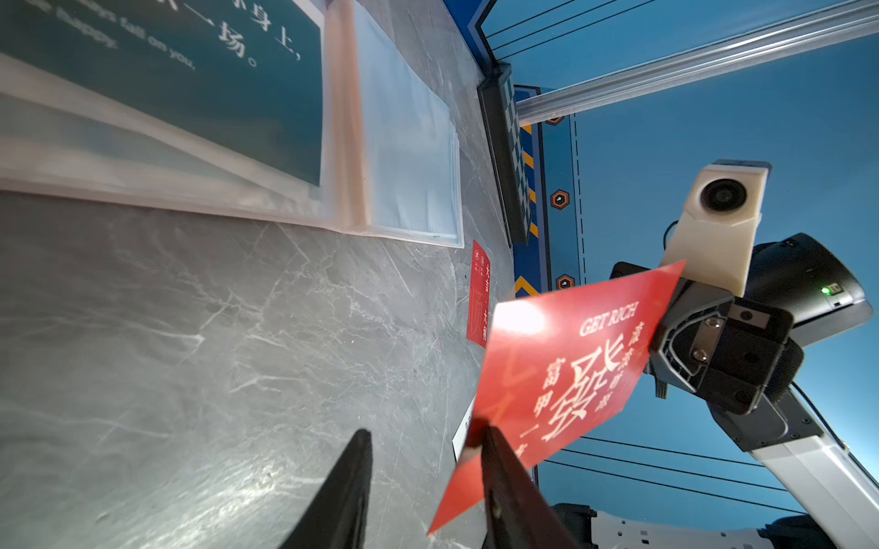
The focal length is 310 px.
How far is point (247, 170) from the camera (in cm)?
13.8
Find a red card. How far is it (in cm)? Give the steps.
Position in the image: (480, 267)
Opposite edges: (476, 342), (481, 247)
Apparent size = √((481 - 476)² + (342 - 247)²) = 95 px
Physical size ≈ 14.1 cm
Depth = focal length × physical size / apparent size = 310 × 14.1 / 95 = 46.0 cm
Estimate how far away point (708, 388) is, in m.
0.202
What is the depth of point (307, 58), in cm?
17.0
